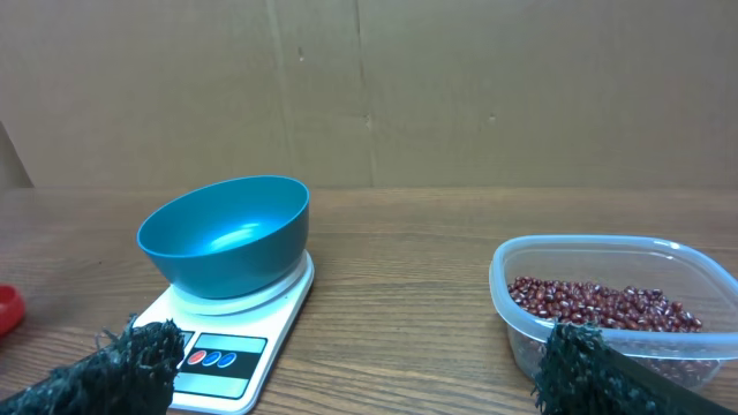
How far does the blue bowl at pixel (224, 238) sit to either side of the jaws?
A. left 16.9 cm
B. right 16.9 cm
A. left 16.9 cm
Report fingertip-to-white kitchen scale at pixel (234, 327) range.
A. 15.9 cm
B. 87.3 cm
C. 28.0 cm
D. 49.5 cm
C. 28.0 cm
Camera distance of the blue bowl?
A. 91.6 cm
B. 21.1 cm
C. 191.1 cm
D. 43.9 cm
D. 43.9 cm
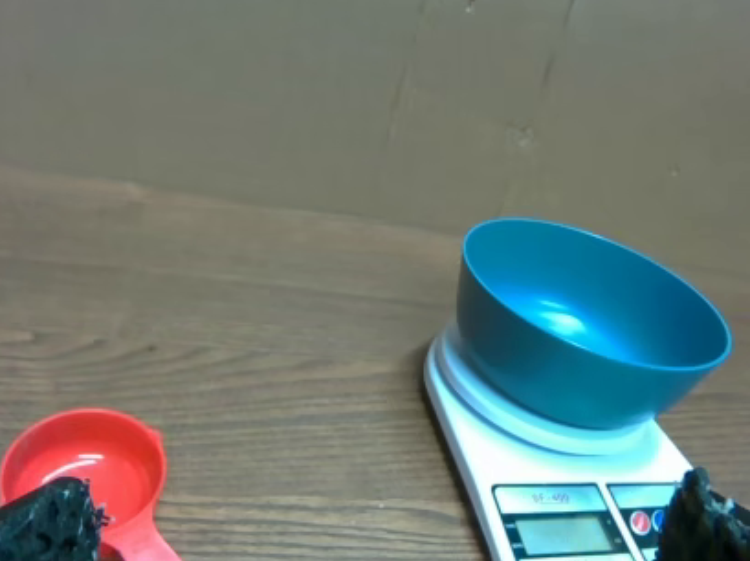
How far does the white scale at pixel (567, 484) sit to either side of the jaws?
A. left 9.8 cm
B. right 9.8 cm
B. right 9.8 cm
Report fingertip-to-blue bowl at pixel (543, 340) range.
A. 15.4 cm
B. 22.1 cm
B. 22.1 cm
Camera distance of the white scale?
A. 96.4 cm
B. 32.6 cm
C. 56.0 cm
B. 32.6 cm
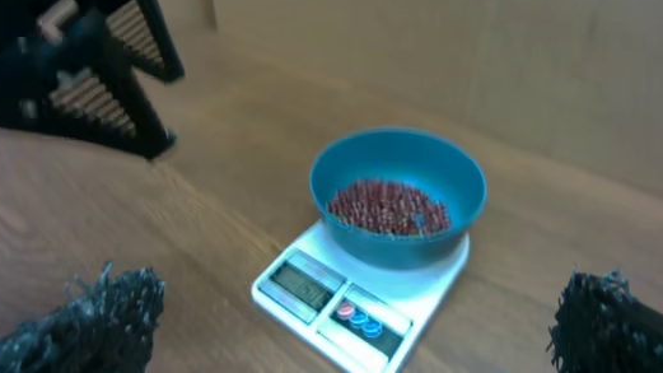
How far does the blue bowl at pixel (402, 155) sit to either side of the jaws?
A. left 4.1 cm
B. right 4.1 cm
B. right 4.1 cm
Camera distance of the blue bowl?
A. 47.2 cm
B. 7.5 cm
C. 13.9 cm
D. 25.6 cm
A. 47.2 cm
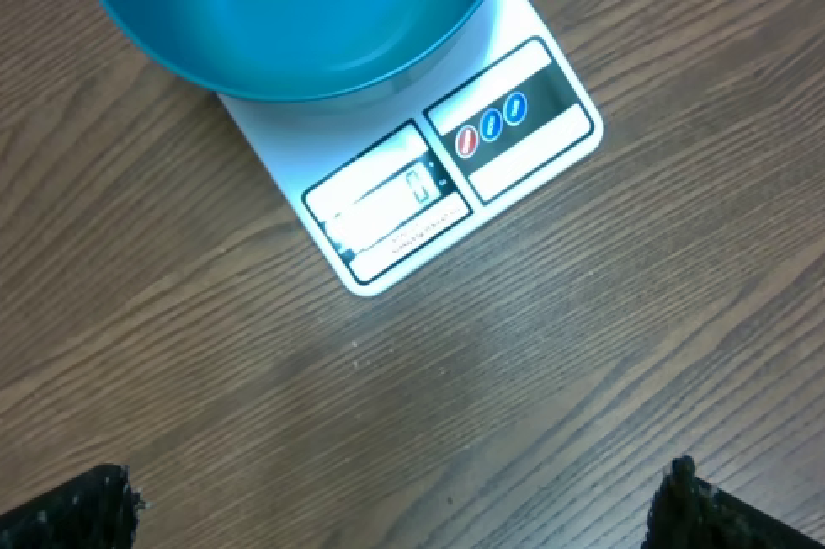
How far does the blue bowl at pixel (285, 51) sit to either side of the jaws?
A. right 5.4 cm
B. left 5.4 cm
B. left 5.4 cm
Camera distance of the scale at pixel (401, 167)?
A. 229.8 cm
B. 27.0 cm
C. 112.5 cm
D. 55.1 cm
B. 27.0 cm
